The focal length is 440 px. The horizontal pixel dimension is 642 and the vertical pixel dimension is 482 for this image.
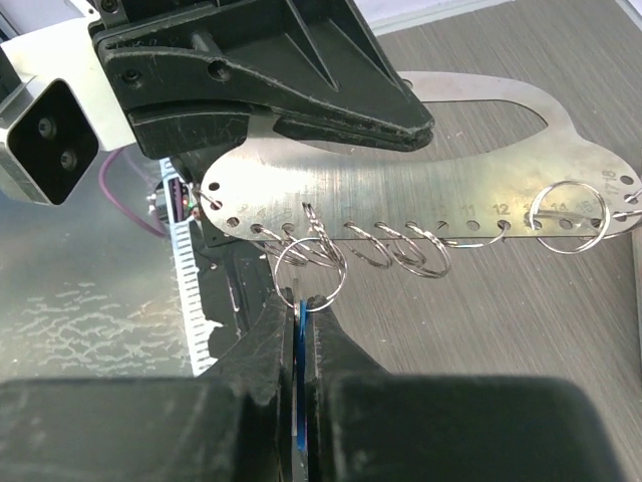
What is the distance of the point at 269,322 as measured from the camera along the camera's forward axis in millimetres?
109

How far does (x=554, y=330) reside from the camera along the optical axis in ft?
1.79

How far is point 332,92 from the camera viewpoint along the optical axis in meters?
0.16

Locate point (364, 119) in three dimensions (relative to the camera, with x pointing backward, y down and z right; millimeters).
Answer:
(-157, -43, 16)

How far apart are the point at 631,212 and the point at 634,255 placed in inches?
20.75

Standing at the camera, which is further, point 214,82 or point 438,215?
point 214,82

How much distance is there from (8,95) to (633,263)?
2.217 feet

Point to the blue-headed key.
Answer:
[300, 341]

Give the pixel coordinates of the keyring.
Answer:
(426,269)

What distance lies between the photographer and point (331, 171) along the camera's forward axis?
0.15m

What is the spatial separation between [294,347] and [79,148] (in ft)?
0.48

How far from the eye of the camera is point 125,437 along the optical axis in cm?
3.1

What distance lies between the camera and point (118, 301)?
0.59 m

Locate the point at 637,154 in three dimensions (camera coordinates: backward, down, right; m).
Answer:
(-0.644, -0.128, 0.465)

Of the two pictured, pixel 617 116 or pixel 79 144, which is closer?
pixel 79 144

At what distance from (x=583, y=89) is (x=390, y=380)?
2.688 feet

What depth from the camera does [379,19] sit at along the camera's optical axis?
789 mm

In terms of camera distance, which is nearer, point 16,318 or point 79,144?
point 79,144

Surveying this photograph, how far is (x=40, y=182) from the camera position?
0.17 meters
